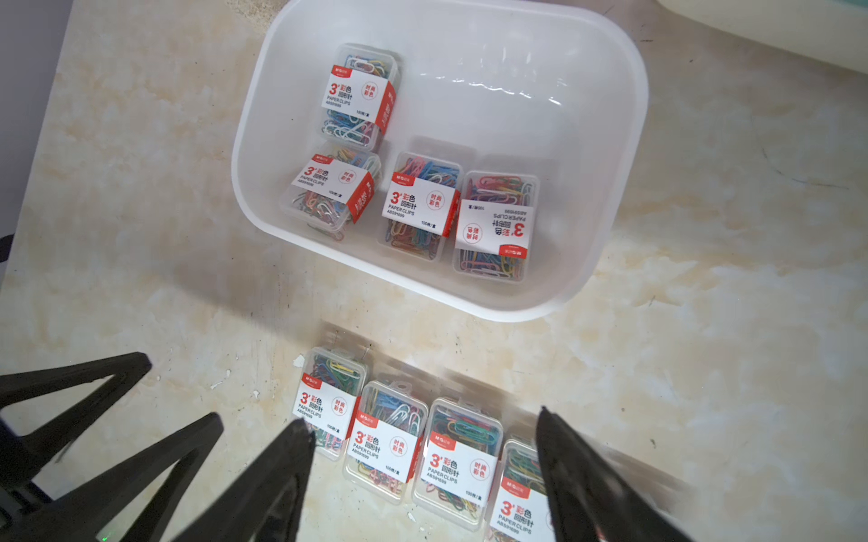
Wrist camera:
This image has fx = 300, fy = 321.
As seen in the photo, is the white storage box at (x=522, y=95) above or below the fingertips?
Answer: Above
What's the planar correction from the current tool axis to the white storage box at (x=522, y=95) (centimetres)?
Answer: Right: 7.1 cm, up: 9.2 cm
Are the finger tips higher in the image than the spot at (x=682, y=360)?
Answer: No
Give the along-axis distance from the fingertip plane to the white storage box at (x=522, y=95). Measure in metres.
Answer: 0.197 m
